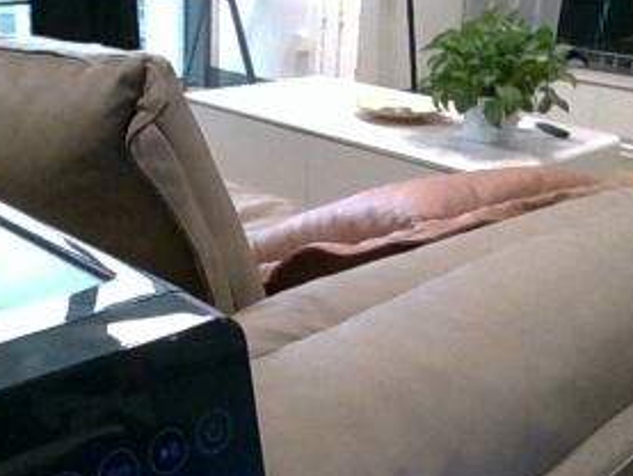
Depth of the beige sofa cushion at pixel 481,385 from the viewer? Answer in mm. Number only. 631
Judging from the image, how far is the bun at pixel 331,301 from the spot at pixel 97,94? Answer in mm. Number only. no bun in this image
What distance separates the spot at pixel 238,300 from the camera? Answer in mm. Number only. 764
